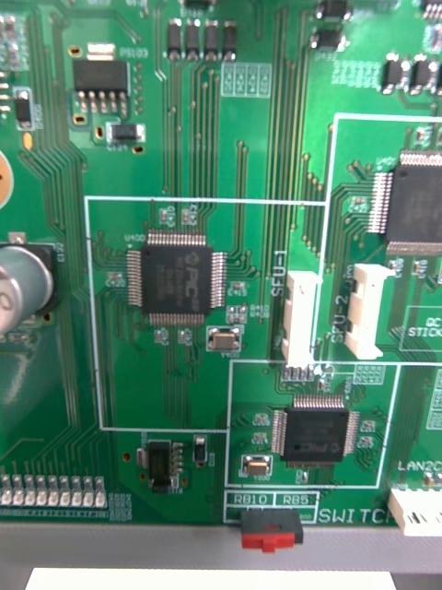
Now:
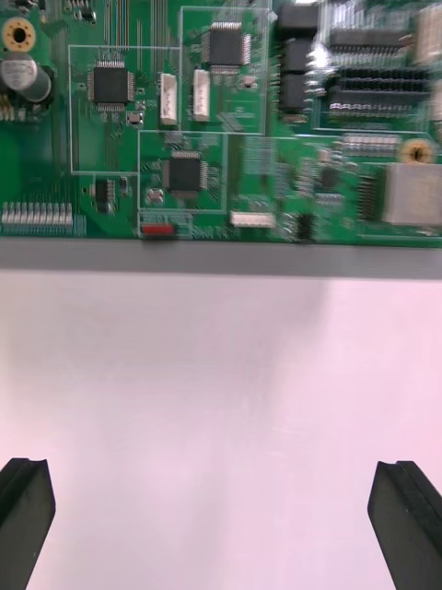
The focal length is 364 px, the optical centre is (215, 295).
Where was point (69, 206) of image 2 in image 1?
[100, 481]
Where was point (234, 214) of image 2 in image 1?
[396, 493]
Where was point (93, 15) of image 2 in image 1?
[138, 133]
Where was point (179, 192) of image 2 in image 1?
[301, 462]
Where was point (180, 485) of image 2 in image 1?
out of view
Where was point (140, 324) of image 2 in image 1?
out of view
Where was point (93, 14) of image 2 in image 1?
[138, 131]
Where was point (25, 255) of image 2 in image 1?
[25, 548]
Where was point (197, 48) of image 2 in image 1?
[361, 204]
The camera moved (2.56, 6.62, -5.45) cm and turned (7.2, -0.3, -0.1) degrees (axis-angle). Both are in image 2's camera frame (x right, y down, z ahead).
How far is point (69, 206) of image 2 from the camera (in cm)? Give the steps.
Same point in image 1: (100, 481)
Lens distortion: small
With the camera's turn undone = (100, 481) rotated by (-7.2, 0.3, 0.1) degrees = (93, 542)
Shift in y = 542 − 206 = 336 px
Pixels from centre = 542 − 295 = 247 px
Depth = (focal length × move down − pixels from centre × move ahead) ÷ shift = (364 × 6.62 − 247 × (-5.45)) ÷ 336 = (2409.68 − (-1346.15)) ÷ 336 = 3755.83 ÷ 336 = 11.2 cm
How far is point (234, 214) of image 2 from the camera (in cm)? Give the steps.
Same point in image 1: (396, 493)
Lens distortion: small
With the camera's turn undone = (396, 493) rotated by (-7.2, 0.3, 0.1) degrees = (413, 558)
Shift in y = 558 − 214 = 344 px
Pixels from centre = 558 − 295 = 263 px
Depth = (focal length × move down − pixels from centre × move ahead) ÷ shift = (364 × 6.62 − 263 × (-5.45)) ÷ 344 = (2409.68 − (-1433.35)) ÷ 344 = 3843.03 ÷ 344 = 11.2 cm
